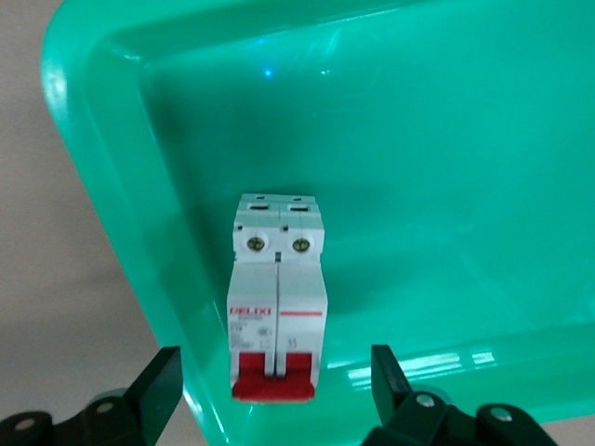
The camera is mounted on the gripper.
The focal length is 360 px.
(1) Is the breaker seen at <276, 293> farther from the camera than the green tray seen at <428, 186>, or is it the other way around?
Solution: The green tray.
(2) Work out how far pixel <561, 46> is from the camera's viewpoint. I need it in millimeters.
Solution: About 158 mm.
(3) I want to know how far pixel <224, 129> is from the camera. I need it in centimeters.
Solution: About 16.4 cm.
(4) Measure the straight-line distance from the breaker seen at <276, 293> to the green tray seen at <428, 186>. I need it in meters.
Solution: About 0.099 m.
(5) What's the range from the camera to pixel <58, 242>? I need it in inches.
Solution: About 7.3 in.
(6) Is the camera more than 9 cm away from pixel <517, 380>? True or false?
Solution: True.
